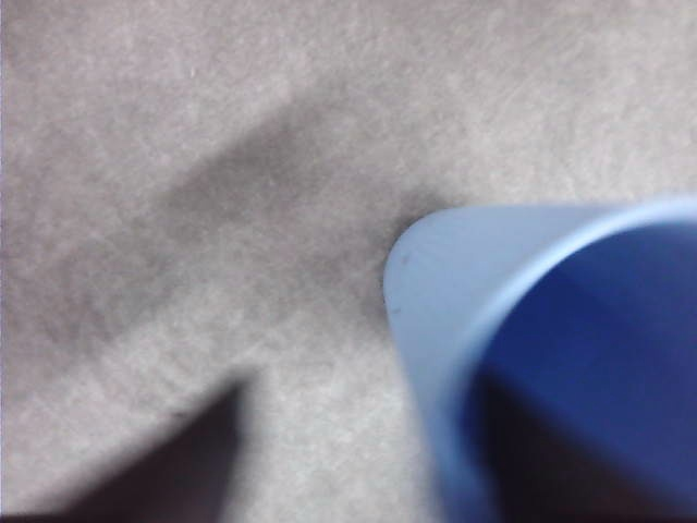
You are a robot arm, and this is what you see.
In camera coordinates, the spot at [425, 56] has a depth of 18.4 cm.
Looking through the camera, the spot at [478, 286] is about 10.1 cm away.
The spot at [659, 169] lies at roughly 21.7 cm from the camera.
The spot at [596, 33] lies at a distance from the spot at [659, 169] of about 6.5 cm.
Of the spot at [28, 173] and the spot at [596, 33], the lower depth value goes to the spot at [28, 173].
